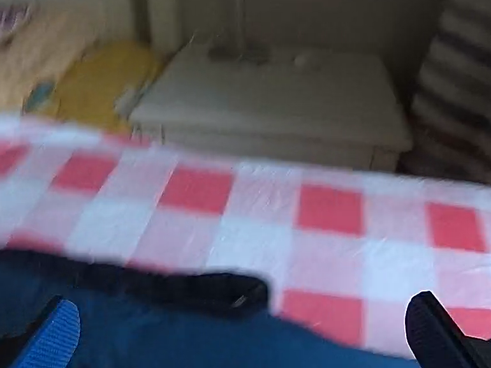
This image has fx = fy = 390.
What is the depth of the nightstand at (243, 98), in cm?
79.7
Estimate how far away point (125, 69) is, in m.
0.860
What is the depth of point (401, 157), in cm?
73.1
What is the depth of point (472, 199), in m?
0.318
